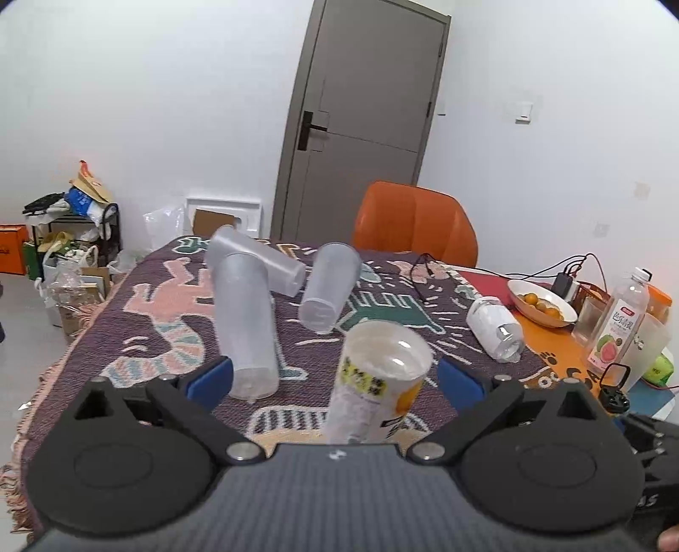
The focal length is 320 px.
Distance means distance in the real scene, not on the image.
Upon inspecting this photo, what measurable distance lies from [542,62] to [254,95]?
1.426 m

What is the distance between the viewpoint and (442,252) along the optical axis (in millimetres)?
1032

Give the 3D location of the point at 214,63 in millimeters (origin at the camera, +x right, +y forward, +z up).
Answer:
(-651, 1294, 1179)

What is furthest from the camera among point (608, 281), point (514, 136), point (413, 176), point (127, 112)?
point (413, 176)

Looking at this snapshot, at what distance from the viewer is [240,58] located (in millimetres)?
1320

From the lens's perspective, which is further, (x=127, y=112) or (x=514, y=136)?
(x=127, y=112)

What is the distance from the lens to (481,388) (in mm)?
94

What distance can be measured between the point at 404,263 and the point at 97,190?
5.484 feet

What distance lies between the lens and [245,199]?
5.535ft

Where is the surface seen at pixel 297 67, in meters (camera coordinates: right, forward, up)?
(-0.212, 1.421, 1.174)

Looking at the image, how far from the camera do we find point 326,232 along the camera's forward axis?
189.4 cm

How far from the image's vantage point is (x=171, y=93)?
1313mm

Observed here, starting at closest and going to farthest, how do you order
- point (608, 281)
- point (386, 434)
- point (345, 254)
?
1. point (386, 434)
2. point (345, 254)
3. point (608, 281)

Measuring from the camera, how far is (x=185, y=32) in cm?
114.4

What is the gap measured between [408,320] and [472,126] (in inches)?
53.08

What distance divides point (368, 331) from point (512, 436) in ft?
0.509

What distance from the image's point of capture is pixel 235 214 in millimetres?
1665

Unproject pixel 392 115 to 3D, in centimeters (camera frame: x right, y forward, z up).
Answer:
(33.1, 166.5, 99.3)

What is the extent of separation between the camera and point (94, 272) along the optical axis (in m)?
1.061

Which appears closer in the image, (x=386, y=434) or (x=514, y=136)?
(x=386, y=434)

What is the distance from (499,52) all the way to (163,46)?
173.9 cm

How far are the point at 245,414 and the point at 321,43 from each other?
1820 millimetres

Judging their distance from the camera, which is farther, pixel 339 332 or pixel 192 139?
pixel 192 139
